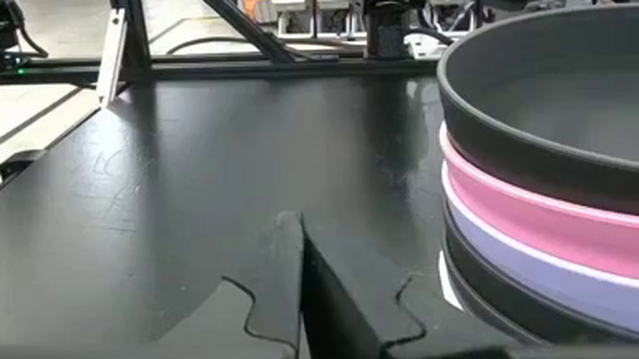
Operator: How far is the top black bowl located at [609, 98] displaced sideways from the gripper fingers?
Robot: 14.8 centimetres right.
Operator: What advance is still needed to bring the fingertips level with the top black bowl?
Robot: About 12.8 centimetres.
